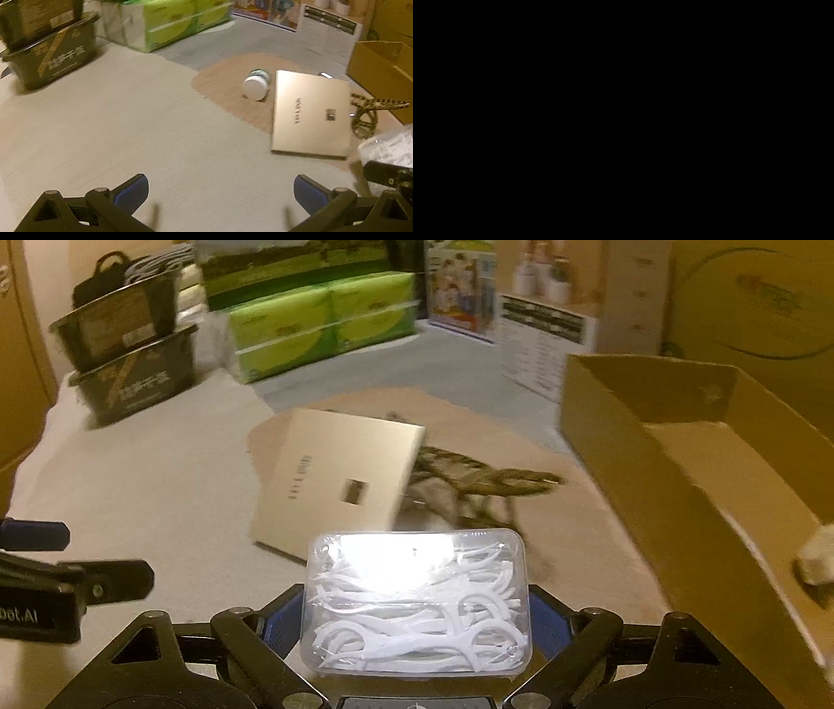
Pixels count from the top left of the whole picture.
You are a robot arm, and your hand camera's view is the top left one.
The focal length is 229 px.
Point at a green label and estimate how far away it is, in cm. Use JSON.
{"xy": [261, 73], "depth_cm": 28.7}
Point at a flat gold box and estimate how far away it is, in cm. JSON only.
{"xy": [312, 114], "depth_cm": 22.5}
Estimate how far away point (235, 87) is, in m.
0.311
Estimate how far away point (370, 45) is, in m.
0.335
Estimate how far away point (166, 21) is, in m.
0.374
